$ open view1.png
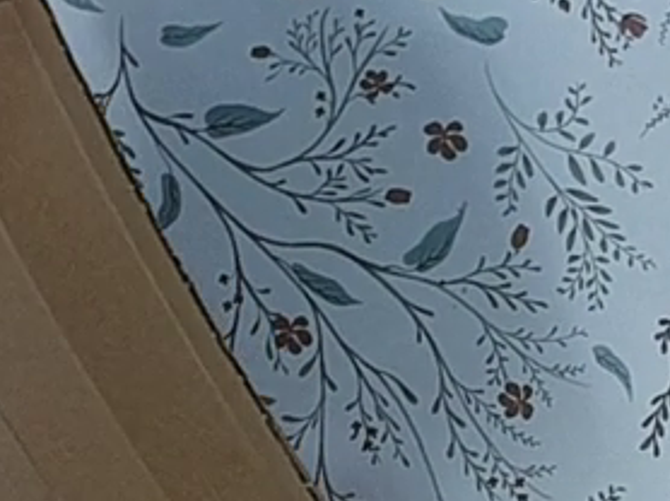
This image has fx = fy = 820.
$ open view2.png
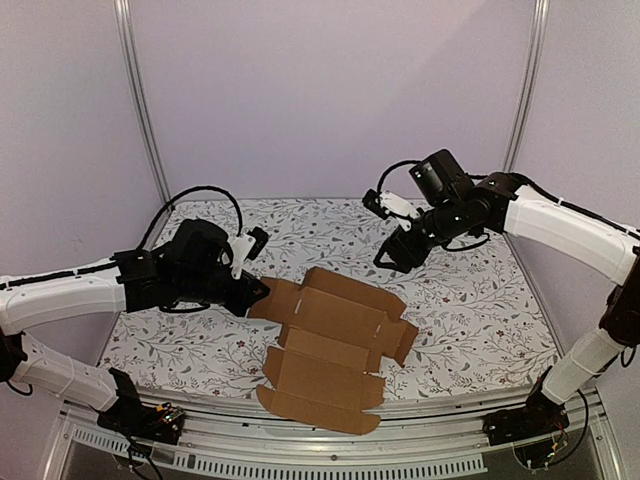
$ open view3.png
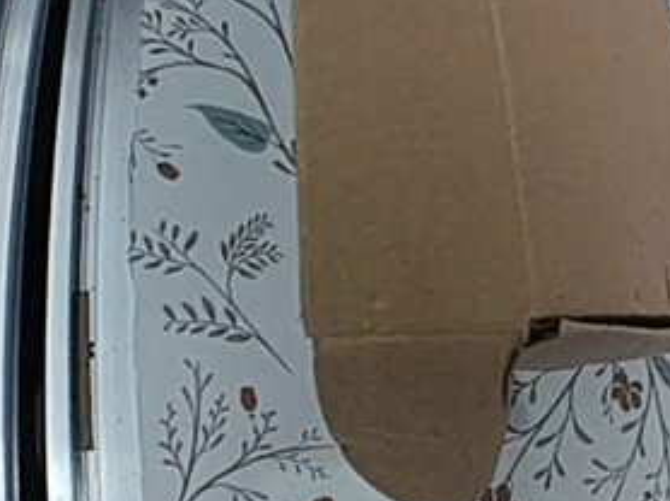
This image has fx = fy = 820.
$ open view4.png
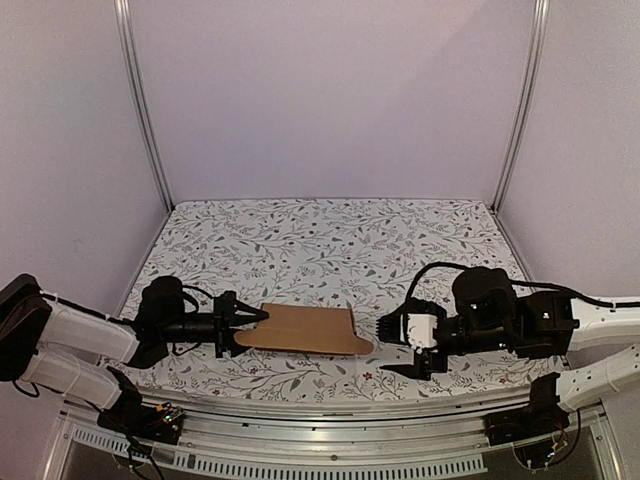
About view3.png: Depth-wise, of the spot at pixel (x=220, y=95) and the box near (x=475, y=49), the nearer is the box near (x=475, y=49).
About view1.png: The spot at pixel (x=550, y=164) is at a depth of 12 inches.
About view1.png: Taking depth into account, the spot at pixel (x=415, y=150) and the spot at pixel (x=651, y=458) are 6 inches apart.
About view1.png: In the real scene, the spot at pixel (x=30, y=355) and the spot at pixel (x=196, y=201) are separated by 4 inches, point to point.
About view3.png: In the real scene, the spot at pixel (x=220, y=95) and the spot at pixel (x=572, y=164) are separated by 7 inches, point to point.
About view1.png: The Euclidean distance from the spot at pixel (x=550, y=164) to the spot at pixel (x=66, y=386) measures 8 inches.
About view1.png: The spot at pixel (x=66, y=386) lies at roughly 11 inches from the camera.
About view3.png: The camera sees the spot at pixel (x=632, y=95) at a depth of 8 inches.
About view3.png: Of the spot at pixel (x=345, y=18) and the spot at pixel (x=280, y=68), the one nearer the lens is the spot at pixel (x=345, y=18).
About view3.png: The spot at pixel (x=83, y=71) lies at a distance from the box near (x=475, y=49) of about 8 inches.
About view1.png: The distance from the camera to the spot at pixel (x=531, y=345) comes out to 12 inches.
